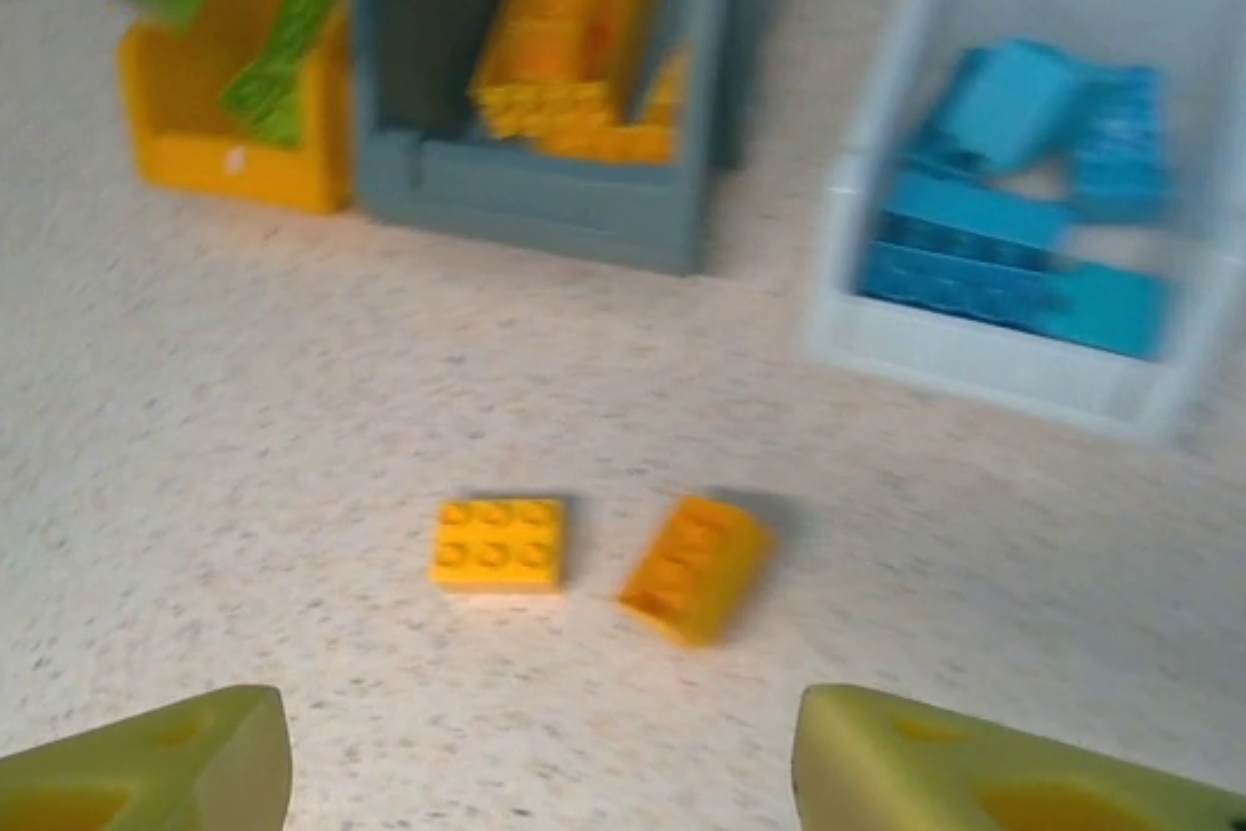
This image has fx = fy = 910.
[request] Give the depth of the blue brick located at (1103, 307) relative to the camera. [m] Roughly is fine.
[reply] About 0.30 m
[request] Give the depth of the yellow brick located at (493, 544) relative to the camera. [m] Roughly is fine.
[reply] About 0.34 m
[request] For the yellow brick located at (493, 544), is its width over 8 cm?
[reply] No
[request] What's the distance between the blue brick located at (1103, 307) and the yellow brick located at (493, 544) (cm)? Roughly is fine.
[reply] About 23 cm
